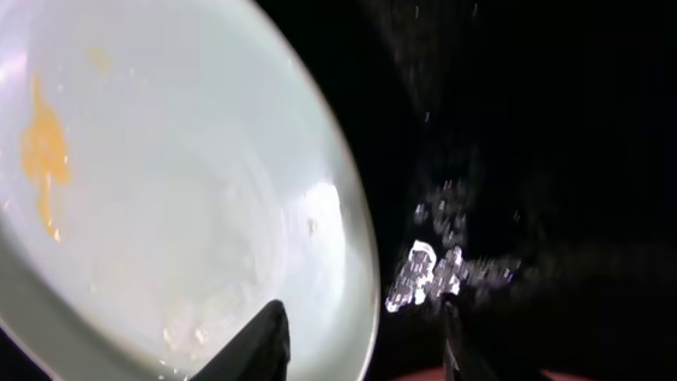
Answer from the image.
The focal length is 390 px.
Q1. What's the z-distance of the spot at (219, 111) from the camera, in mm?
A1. Looks like 113mm.

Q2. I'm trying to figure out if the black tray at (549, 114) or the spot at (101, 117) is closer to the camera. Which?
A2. The black tray at (549, 114).

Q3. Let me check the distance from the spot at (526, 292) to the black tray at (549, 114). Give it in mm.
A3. 47mm or so.

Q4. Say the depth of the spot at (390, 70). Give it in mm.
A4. Roughly 92mm from the viewpoint.

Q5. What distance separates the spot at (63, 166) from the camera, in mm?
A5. I'd estimate 150mm.

